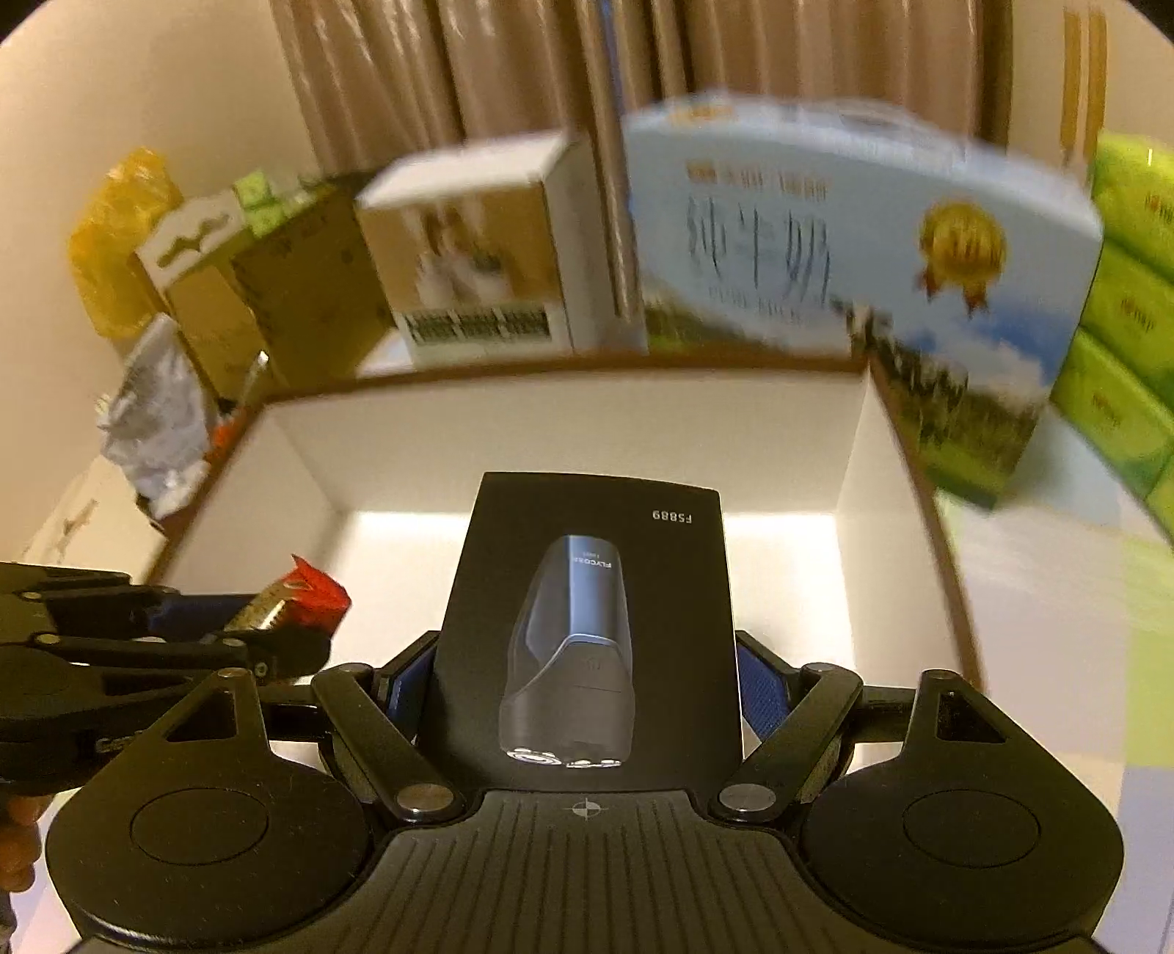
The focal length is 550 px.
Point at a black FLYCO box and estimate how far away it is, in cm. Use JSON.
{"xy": [585, 667], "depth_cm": 11.8}
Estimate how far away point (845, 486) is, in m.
0.280
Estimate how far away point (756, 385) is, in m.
0.246
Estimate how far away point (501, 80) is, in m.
1.005
